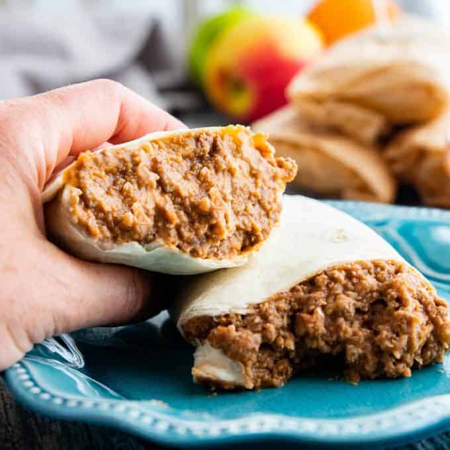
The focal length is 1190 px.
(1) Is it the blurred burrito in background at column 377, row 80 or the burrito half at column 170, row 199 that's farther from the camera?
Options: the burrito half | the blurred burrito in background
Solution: the blurred burrito in background
